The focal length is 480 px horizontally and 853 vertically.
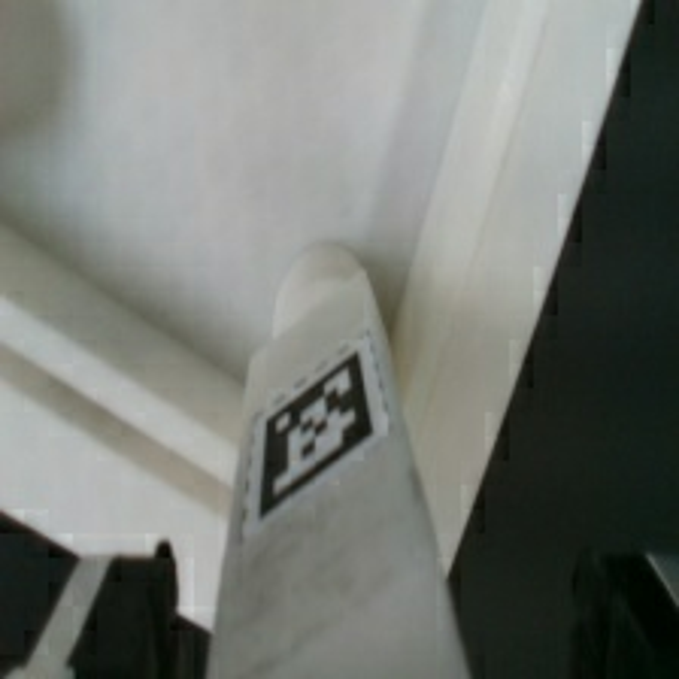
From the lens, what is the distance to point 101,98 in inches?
5.02

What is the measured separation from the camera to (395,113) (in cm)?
13.7

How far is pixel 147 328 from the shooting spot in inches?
5.35

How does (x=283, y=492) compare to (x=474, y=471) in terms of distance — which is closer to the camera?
(x=283, y=492)

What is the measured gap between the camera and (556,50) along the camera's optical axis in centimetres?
11.5

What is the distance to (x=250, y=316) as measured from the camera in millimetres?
142

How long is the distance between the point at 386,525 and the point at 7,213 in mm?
122

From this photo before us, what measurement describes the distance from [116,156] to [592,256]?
145 mm

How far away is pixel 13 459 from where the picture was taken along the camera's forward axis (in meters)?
0.117

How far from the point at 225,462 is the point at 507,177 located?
8.2cm

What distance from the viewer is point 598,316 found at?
0.526ft

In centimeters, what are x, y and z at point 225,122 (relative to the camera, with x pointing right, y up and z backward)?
(-3.3, 3.3, -13.2)

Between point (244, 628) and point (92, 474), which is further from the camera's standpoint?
point (92, 474)

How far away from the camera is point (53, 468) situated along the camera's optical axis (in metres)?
0.118

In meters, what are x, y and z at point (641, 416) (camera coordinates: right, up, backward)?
(0.104, -0.016, -0.169)

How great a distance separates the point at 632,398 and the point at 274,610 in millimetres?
151

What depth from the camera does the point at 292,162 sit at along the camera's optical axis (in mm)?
136

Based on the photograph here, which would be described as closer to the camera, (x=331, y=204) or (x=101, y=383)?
(x=101, y=383)

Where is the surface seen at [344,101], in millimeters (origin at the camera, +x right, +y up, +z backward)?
(0, 37, -135)

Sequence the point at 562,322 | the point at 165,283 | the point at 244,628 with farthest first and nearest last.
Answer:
the point at 562,322, the point at 165,283, the point at 244,628

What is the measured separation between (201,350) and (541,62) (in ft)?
0.331

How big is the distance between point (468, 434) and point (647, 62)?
3.38 inches

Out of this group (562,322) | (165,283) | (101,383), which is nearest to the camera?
(101,383)
